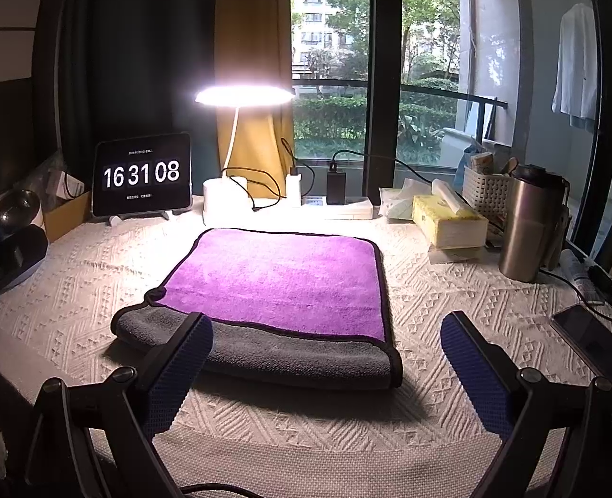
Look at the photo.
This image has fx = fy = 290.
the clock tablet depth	57.8 cm.
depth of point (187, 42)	48.0 cm.
